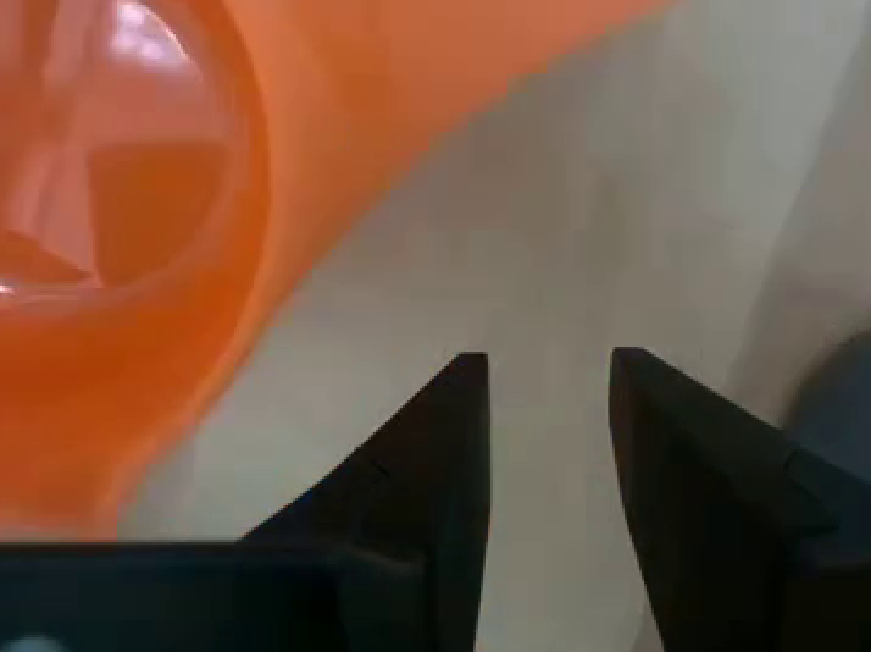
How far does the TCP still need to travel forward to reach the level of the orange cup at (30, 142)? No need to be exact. That'd be 6cm.
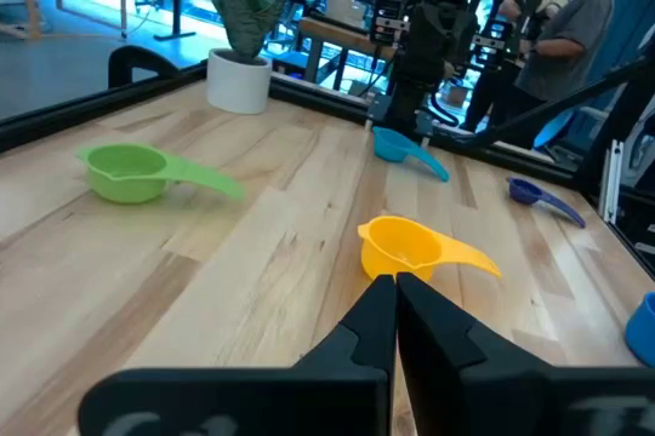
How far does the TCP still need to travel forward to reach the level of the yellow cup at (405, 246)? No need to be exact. That'd be 24cm.
